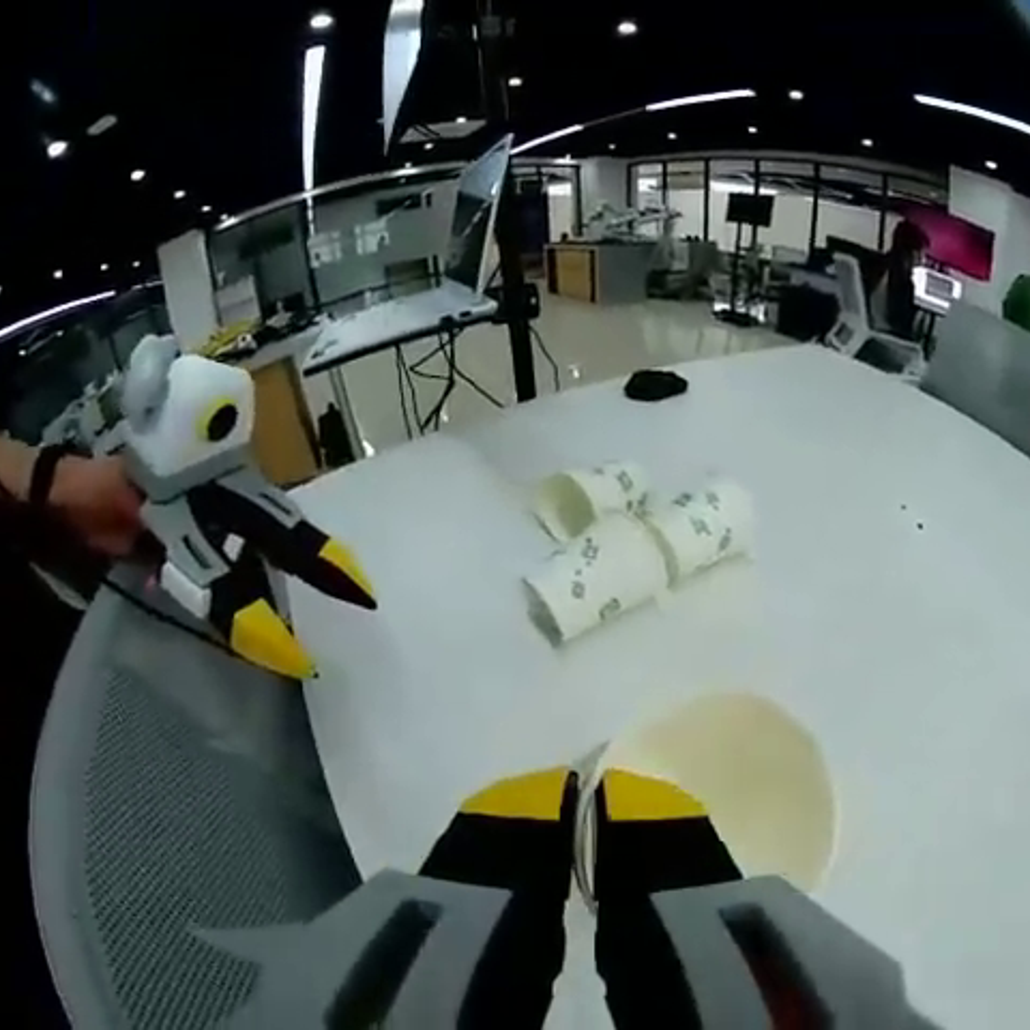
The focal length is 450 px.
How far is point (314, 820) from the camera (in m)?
0.21
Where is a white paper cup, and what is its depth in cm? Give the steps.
Position in the image: (702, 526)
Edges: (689, 492), (718, 559)
Apparent size = √((718 − 689)² + (559 − 492)²) = 73 px
Physical size ≈ 5.7 cm
Depth = focal length × physical size ÷ apparent size = 450 × 5.7 ÷ 73 = 35.1 cm
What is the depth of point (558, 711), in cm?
27.9
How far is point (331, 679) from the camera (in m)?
0.29
